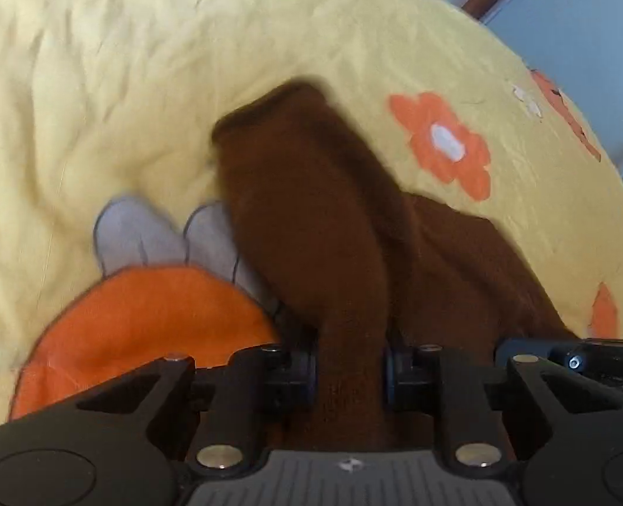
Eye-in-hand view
| estimated depth of point (x=107, y=137) | 5.7 inches. |
| viewer distance to point (x=339, y=479) | 2.3 inches. |
| point (x=430, y=242) / point (x=523, y=5) distance | 52.5 inches. |
| point (x=266, y=99) distance from lens | 7.6 inches. |
